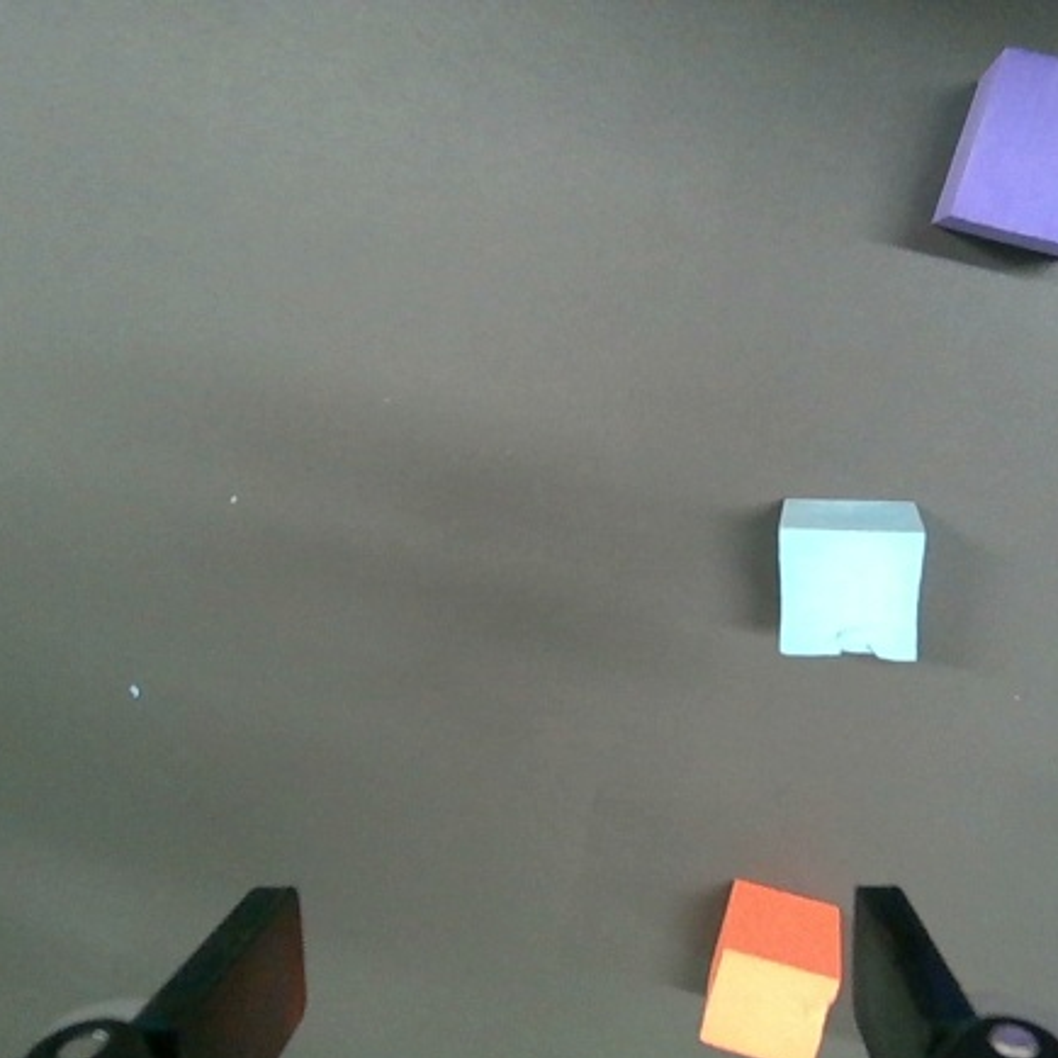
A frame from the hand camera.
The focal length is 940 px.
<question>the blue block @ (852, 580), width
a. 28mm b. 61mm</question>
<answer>b.</answer>
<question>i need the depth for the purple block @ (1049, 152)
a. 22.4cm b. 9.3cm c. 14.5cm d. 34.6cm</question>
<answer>d.</answer>
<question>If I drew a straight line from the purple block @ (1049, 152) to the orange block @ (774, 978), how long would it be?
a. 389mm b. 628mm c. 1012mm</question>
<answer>a.</answer>
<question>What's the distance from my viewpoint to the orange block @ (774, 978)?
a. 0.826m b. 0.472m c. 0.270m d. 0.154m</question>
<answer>b.</answer>
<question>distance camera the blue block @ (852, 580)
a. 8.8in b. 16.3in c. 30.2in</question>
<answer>b.</answer>
